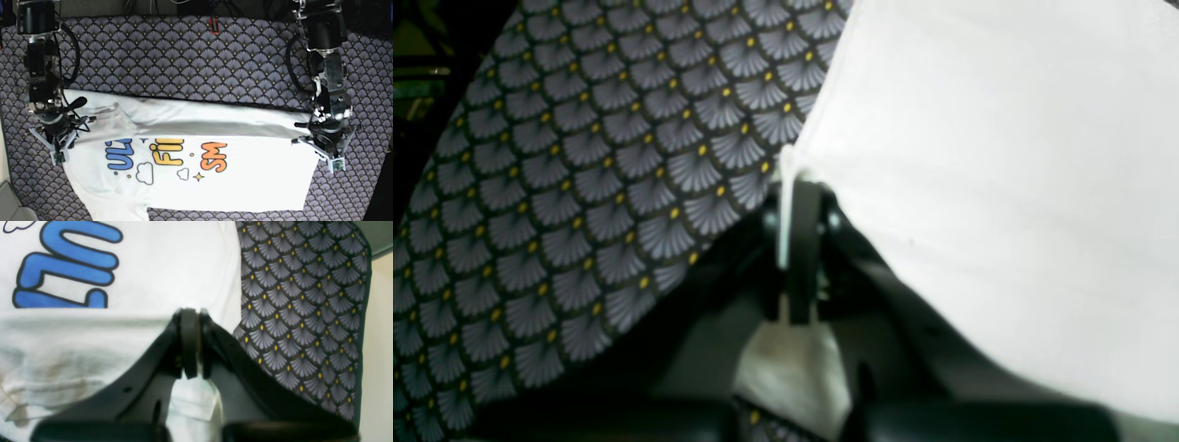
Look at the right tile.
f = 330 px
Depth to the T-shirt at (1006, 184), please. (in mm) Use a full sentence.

The T-shirt at (1006, 184) has a depth from the camera of 173 mm.

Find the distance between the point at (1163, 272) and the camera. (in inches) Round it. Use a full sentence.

The camera is separated from the point at (1163, 272) by 6 in.

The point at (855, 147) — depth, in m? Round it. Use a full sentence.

From the lens, the point at (855, 147) is about 0.19 m away.

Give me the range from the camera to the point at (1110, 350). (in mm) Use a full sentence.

From where the picture was taken, the point at (1110, 350) is about 145 mm away.

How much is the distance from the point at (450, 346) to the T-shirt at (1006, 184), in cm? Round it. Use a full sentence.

The 3D distance between the point at (450, 346) and the T-shirt at (1006, 184) comes to 32 cm.

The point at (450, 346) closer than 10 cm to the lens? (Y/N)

N

